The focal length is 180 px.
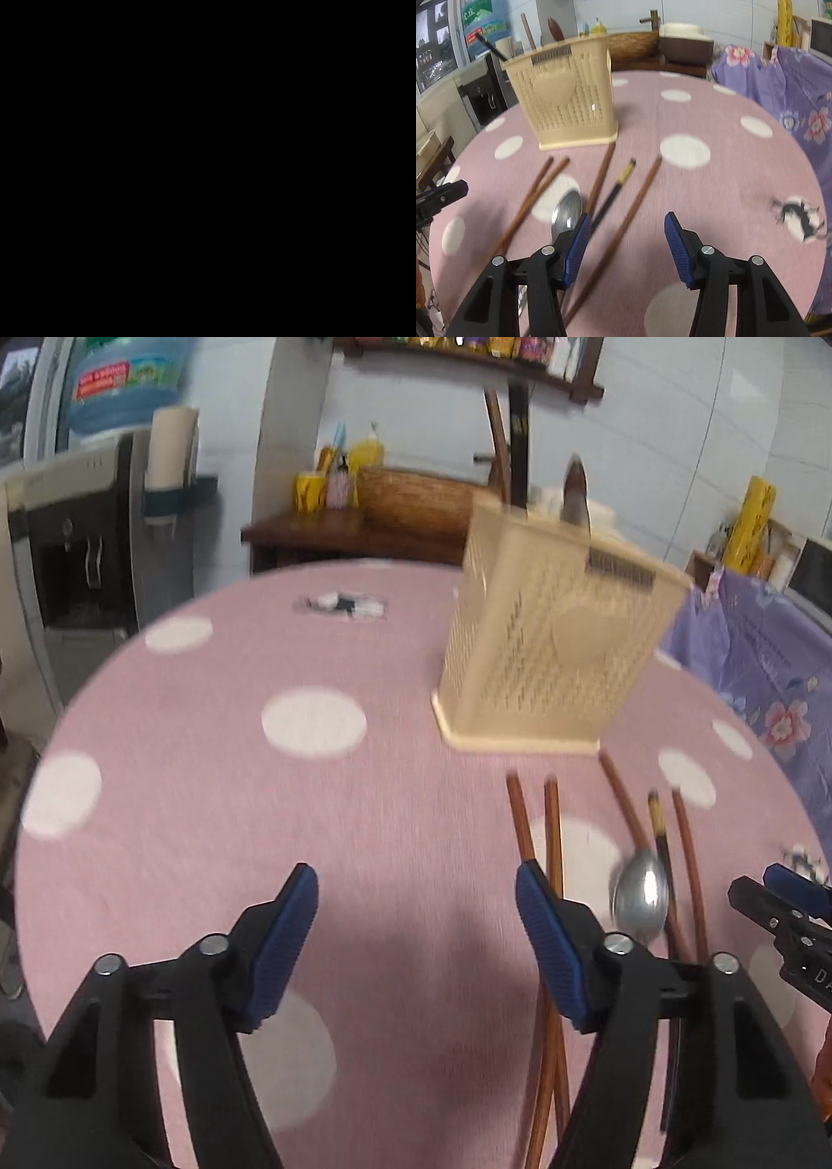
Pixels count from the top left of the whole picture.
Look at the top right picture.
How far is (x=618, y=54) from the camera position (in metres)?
0.69

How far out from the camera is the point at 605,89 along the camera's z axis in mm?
207

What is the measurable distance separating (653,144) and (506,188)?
226mm

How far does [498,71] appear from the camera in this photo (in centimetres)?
61.7

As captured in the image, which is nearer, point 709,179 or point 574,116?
point 709,179

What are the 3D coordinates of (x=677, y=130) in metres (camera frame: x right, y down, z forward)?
(0.085, -0.060, 0.270)

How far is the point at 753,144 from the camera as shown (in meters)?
0.23

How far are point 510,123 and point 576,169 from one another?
0.30 m

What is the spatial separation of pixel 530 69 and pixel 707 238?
27.6 cm

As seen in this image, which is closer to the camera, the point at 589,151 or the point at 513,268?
the point at 513,268

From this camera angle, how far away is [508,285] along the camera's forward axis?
2.15 inches

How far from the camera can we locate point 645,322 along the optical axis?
0.10 m

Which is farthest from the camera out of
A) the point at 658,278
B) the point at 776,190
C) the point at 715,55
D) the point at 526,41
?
the point at 526,41

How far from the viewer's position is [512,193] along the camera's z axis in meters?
0.21

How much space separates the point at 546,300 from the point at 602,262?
0.333 ft

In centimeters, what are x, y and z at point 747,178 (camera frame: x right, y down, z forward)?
(15.7, 1.2, 18.6)

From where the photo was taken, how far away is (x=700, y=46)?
1.702 feet

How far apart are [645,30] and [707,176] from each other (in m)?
1.12

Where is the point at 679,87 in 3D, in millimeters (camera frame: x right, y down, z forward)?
(146, -214, 416)

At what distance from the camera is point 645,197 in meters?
0.19

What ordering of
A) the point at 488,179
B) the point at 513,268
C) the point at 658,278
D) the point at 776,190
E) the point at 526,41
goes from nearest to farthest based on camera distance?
the point at 513,268
the point at 658,278
the point at 776,190
the point at 488,179
the point at 526,41

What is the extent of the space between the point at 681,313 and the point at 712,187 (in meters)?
0.14

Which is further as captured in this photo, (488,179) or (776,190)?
(488,179)
